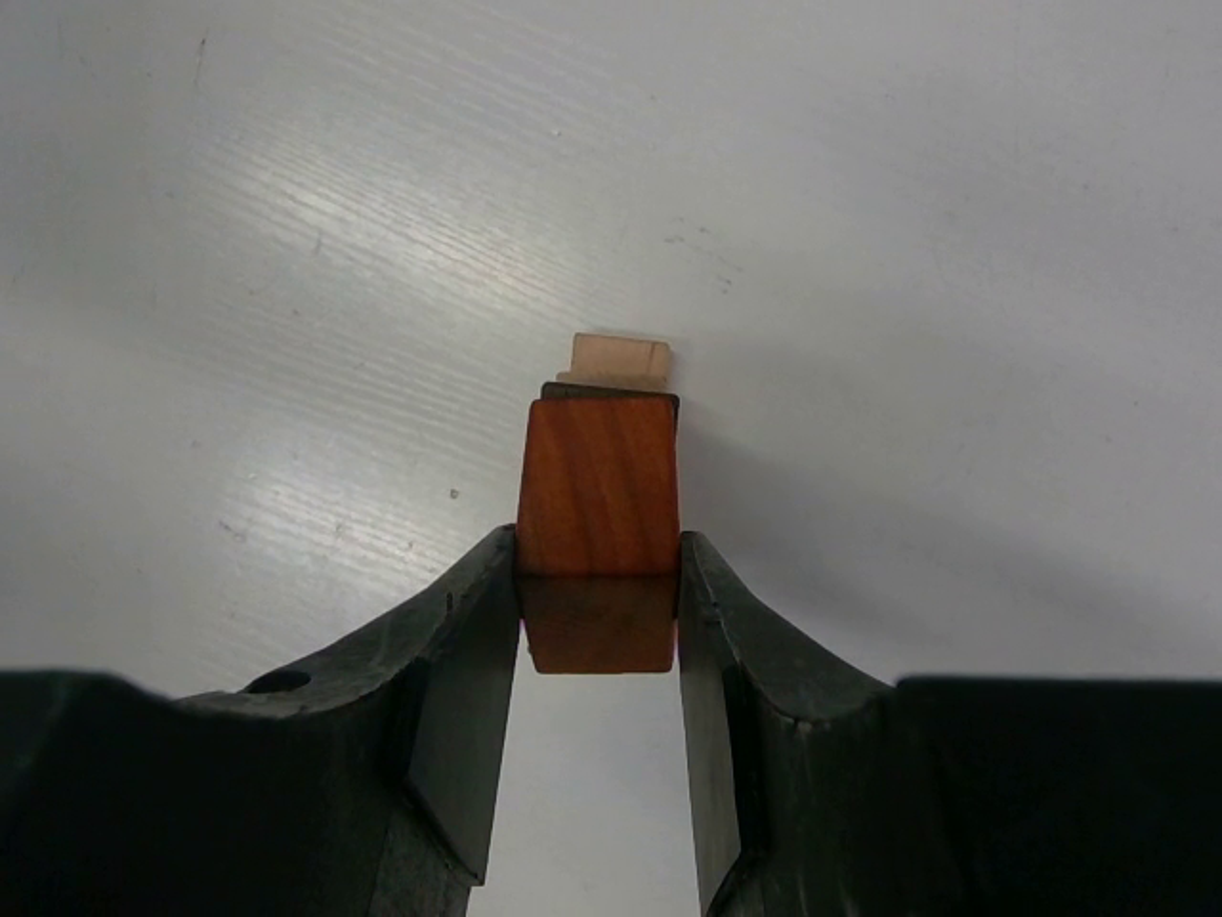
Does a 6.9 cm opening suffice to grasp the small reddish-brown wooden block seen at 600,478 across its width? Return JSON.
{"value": true}
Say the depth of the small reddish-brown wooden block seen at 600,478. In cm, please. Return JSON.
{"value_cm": 14.1}
